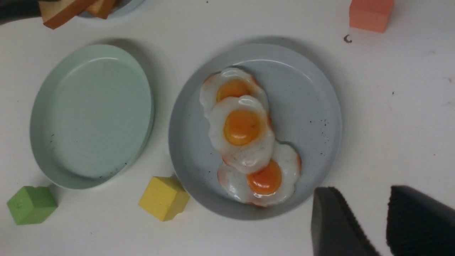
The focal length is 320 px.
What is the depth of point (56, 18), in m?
0.386
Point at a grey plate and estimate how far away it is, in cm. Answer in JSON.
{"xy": [312, 107], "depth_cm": 33.1}
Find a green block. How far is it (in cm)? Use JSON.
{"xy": [31, 205], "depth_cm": 38.8}
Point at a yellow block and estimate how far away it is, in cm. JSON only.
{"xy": [163, 197], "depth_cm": 33.4}
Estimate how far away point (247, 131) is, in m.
0.328
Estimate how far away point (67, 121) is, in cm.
43.6
